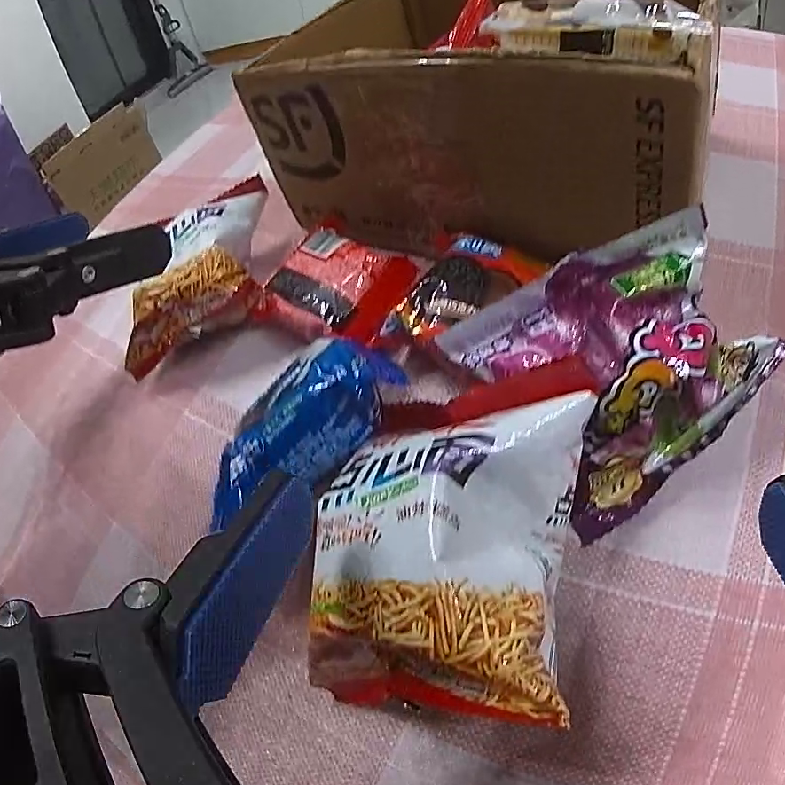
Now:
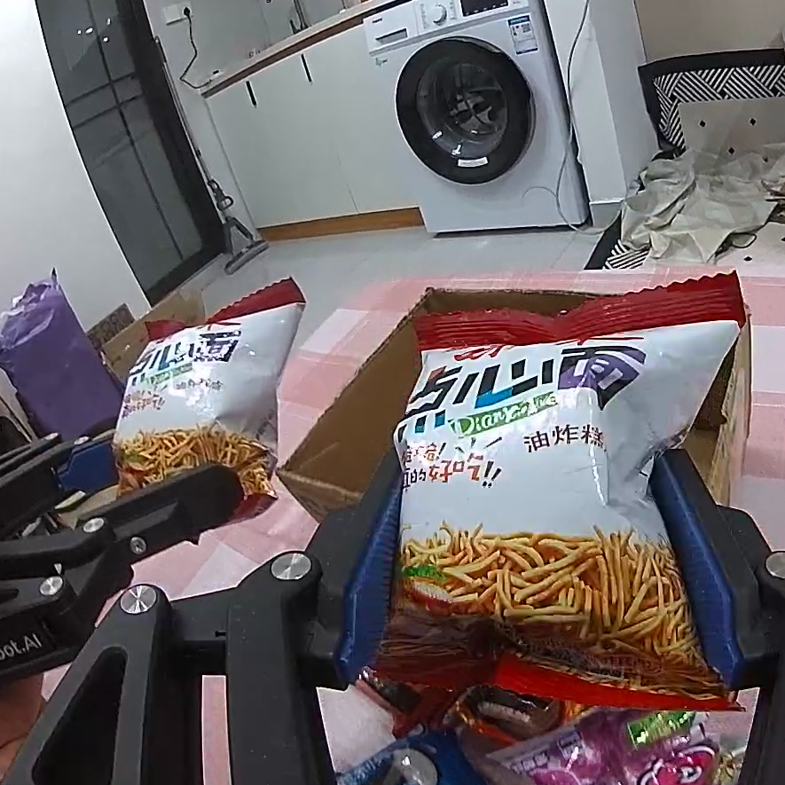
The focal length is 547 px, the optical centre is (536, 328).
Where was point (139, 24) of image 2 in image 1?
out of view
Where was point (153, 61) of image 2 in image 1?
out of view
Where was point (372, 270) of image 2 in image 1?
hidden
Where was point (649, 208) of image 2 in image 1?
hidden
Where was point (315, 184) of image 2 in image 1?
[266, 4]
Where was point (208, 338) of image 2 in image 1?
moved
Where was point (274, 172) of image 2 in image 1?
out of view
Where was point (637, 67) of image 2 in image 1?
out of view
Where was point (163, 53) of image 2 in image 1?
out of view
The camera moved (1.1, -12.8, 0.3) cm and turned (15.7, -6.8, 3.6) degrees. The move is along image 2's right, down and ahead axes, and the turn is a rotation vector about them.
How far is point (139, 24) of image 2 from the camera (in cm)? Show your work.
Match in image 1: out of view, so can't triangulate
Estimated depth ≈ 207.6 cm
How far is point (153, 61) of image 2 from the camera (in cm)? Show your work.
Match in image 1: out of view, so can't triangulate
Estimated depth ≈ 224.4 cm
